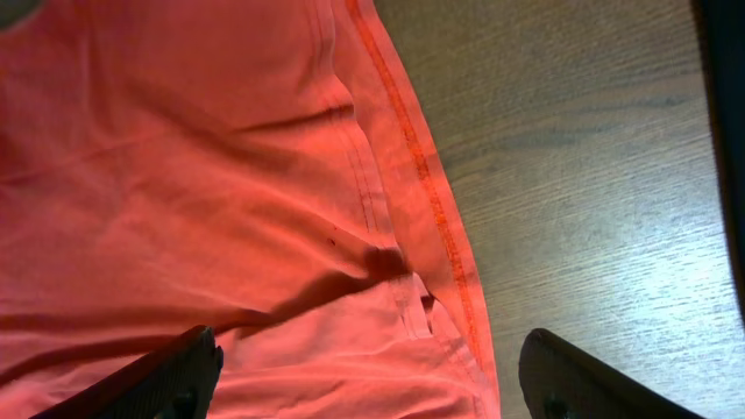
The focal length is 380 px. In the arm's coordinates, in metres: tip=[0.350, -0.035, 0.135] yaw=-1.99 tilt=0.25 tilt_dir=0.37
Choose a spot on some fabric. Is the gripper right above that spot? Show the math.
Fabric: pixel (226, 197)
Spot straight below the gripper: (413, 208)
Gap right in the picture ~ -0.125 m
Gap up in the picture ~ 0.000 m
Picture right, in the arm's axes = (cos(yaw), sin(yaw)) = (cos(-1.99), sin(-1.99)) = (-0.407, -0.913)
Picture up, in the arm's axes = (-sin(yaw), cos(yaw)) = (0.913, -0.407)
Move = gap right * picture right + gap up * picture up = -0.125 * (-0.407, -0.913) + 0.000 * (0.913, -0.407) = (0.051, 0.114) m
New position = tip + move = (0.350, -0.035) + (0.051, 0.114) = (0.401, 0.079) m
Distance to move = sqrt(0.051**2 + 0.114**2) = 0.125 m
Lined up (within 0.02 m)? 0.125 >= 0.02, so no
